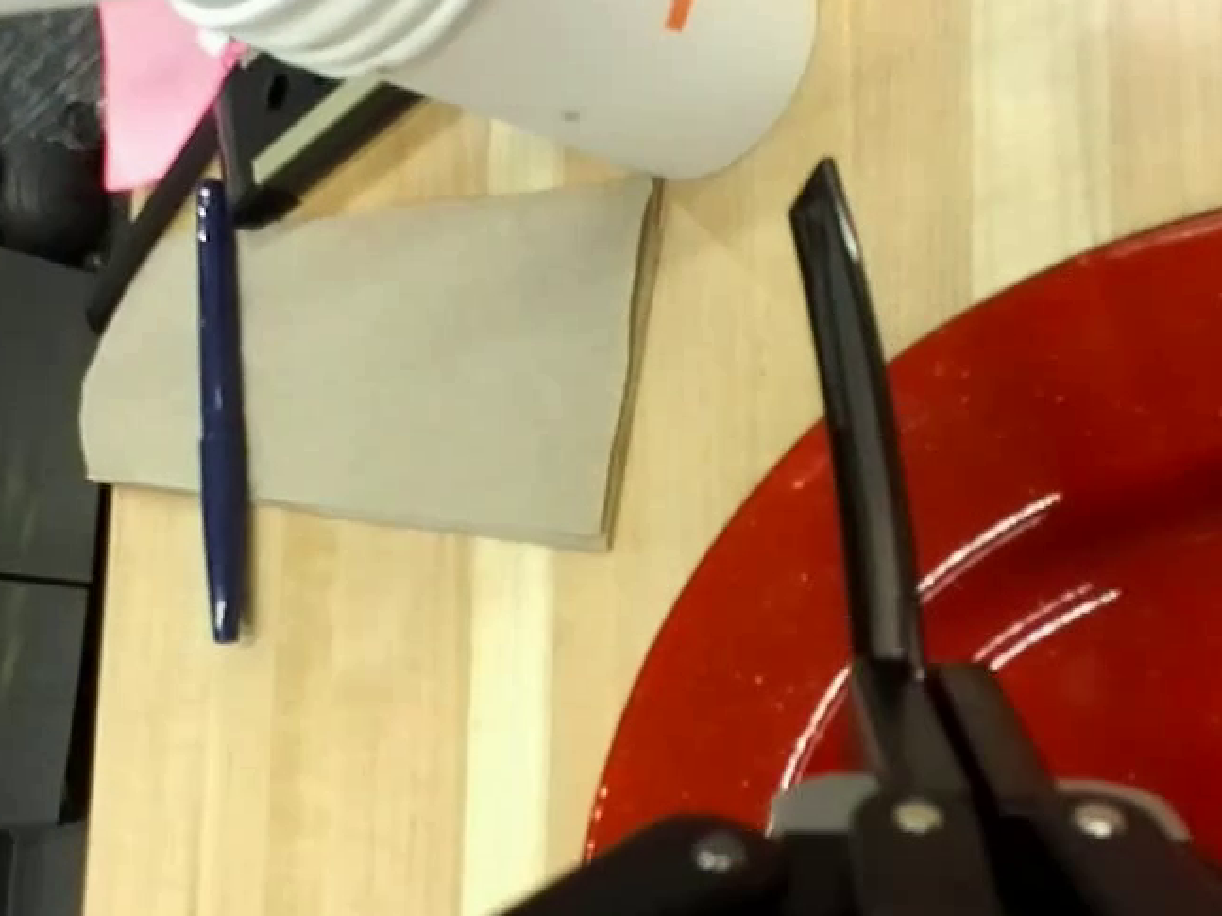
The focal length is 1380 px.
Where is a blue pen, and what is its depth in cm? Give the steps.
Position in the image: (216, 231)
Edge pixels: (214, 181), (229, 640)
Apparent size = √((229 − 214)² + (640 − 181)²) = 459 px
Physical size ≈ 14.0 cm
Depth = focal length × physical size / apparent size = 1380 × 14.0 / 459 = 42.1 cm
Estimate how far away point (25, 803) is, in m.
2.309
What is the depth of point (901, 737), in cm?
14.5
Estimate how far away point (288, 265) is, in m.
0.397
